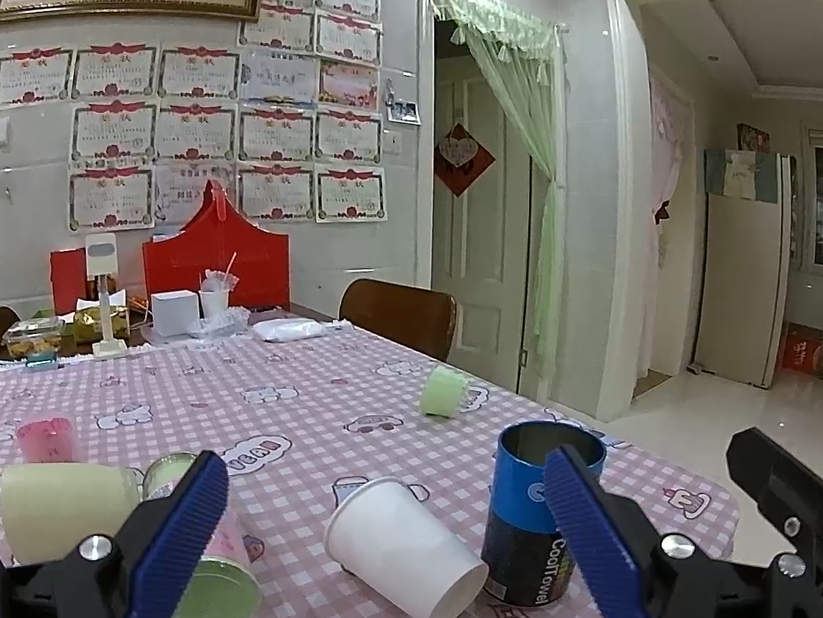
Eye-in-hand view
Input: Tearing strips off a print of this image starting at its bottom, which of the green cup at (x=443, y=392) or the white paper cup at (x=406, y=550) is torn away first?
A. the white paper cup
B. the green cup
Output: A.
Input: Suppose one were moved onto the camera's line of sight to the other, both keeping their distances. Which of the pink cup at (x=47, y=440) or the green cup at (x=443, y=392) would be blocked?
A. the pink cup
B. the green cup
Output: B.
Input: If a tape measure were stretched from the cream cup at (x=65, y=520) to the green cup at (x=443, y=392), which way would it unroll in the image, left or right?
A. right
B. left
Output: A.
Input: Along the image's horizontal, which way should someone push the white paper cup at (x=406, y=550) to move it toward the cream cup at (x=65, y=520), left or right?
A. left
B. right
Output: A.
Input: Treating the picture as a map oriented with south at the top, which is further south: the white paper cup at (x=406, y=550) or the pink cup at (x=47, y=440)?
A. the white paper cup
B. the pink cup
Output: B.
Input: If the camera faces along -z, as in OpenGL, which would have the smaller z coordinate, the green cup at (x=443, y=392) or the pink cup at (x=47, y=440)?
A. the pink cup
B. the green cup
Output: B.
